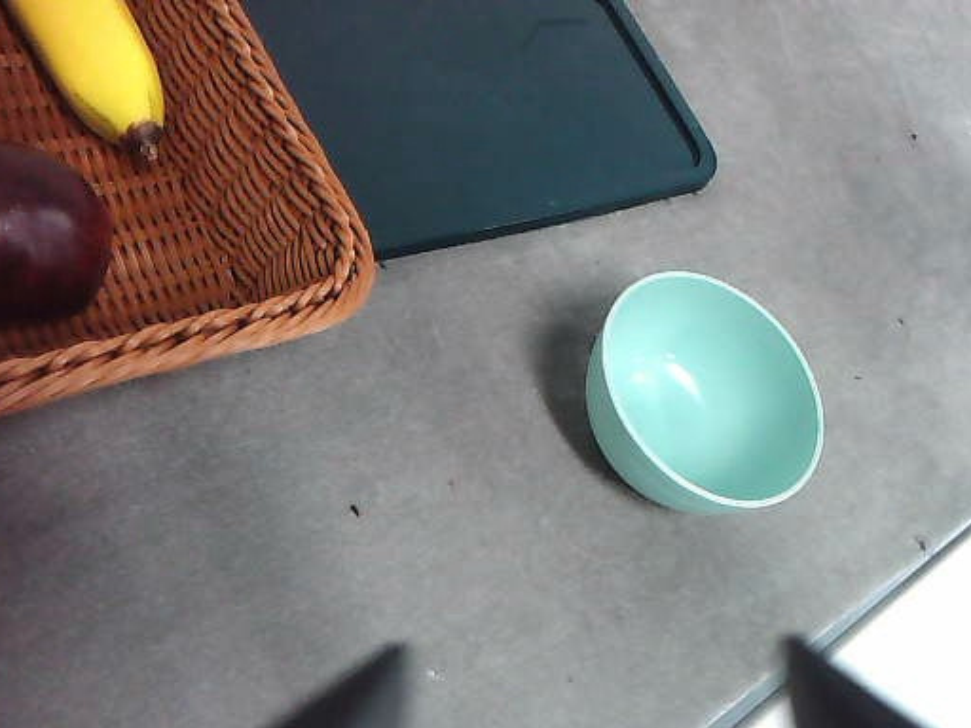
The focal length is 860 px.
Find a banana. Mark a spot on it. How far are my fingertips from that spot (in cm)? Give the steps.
Where the fingertips would meet: pixel (605, 662), depth ≈ 12.3 cm
Banana: pixel (88, 42), depth ≈ 31.6 cm
Forward = object depth − fingertip depth = 31.6 − 12.3 = 19.3 cm
Right of the fingertips ≈ -18.8 cm
Down from the fingertips ≈ -18.2 cm
Total distance = √(forward² + right² + down²) = √(19.3² + (-18.8)² + (-18.2)²) = 32.5 cm
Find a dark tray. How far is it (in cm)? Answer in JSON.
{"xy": [467, 118], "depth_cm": 45.7}
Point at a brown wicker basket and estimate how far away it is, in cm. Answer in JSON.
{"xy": [239, 245], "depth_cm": 34.7}
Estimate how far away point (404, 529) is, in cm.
35.2
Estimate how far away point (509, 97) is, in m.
0.479
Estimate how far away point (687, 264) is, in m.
0.500
